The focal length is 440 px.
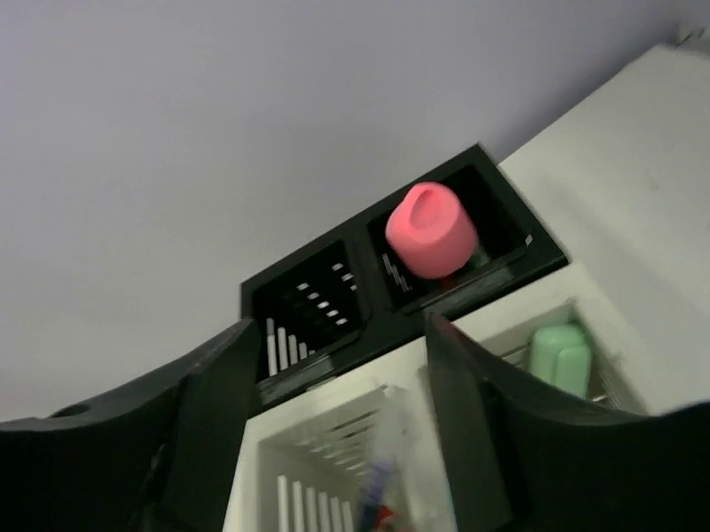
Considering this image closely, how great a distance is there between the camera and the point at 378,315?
0.761 feet

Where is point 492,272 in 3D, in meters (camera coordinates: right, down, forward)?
(0.065, 0.001, 0.212)

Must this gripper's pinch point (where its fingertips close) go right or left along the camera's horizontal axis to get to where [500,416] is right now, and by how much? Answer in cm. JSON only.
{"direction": "right", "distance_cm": 3.0}

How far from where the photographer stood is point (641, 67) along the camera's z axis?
1.385 feet

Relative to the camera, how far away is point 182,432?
0.09m

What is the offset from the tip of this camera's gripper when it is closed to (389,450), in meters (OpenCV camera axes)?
(0.019, 0.057, 0.033)

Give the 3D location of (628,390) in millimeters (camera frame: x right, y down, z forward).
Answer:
(96, 43, 154)

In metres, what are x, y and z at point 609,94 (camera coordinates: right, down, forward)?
(0.246, -0.170, 0.423)

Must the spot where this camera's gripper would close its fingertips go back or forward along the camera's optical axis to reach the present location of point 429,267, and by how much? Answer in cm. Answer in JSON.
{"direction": "forward", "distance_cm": 7.9}

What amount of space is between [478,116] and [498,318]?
0.29 metres

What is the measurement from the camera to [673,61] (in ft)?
1.33

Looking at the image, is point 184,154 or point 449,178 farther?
point 184,154

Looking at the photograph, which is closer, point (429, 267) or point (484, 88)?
point (429, 267)

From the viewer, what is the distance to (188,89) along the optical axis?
0.33 m

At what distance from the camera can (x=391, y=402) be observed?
19.3 cm

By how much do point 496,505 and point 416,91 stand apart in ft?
1.21

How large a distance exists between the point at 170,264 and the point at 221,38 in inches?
7.90

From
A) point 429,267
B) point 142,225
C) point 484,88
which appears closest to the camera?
point 429,267

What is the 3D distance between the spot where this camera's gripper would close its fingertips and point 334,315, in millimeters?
171

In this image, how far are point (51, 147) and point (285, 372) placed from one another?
248 mm

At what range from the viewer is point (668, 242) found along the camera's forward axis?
30.8cm

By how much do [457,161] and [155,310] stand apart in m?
0.32

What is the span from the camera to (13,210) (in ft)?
1.09

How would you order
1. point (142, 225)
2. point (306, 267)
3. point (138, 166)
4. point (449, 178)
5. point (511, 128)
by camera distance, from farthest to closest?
point (511, 128)
point (142, 225)
point (138, 166)
point (306, 267)
point (449, 178)

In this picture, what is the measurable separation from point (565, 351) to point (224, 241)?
31.8 cm

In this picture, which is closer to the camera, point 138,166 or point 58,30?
point 58,30

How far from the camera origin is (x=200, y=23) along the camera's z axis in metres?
0.30
